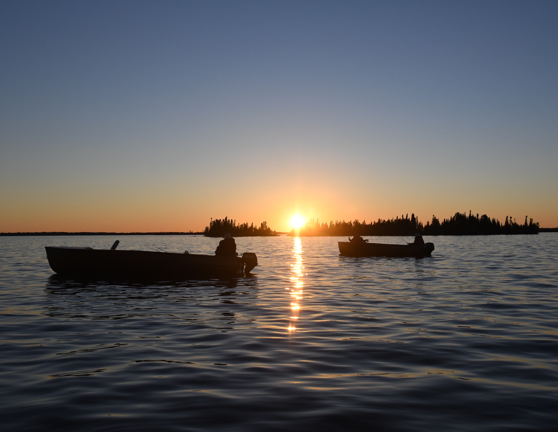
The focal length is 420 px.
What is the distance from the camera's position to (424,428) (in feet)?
16.4

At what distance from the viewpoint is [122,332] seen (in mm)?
10336

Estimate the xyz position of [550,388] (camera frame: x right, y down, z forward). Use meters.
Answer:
(4.13, 2.63, 6.42)

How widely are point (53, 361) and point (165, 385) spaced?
2.79 m

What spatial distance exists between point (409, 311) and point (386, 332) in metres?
3.29

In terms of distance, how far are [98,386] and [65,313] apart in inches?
301

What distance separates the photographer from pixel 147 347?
8891 mm

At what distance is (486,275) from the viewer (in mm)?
23891

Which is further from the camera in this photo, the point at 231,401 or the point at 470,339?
the point at 470,339

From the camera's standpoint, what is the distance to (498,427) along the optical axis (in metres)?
5.06

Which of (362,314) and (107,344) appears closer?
(107,344)

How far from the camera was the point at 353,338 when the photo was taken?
977 cm

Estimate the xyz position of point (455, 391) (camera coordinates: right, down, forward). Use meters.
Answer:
(2.62, 2.61, 6.27)

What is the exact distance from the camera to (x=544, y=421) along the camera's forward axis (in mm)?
5215

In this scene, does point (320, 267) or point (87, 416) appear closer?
point (87, 416)

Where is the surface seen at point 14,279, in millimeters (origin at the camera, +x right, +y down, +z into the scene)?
(-14790, 3529, 23594)

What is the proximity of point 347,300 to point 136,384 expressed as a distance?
10.4 m

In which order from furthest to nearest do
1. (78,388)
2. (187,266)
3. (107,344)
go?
(187,266)
(107,344)
(78,388)

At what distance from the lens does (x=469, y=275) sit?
24.2 metres

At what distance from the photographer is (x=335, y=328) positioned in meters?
10.9

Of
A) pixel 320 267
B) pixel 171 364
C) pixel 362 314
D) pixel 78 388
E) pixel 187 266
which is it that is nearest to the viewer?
pixel 78 388

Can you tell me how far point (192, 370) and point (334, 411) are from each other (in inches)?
114

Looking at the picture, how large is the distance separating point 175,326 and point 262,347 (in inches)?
128
